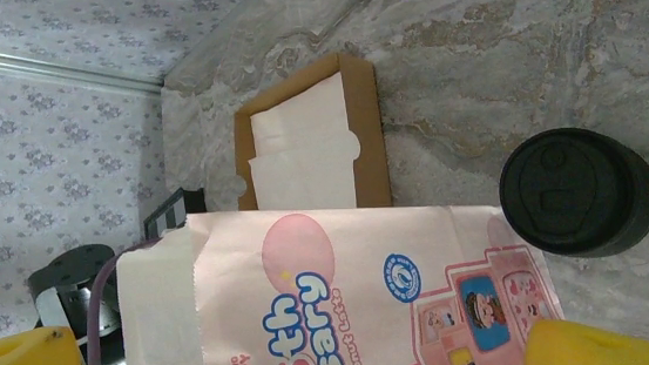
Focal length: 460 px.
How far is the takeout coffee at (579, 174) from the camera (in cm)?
30.9
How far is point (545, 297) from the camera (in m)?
0.345
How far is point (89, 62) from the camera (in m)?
0.929
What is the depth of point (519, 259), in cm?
34.2
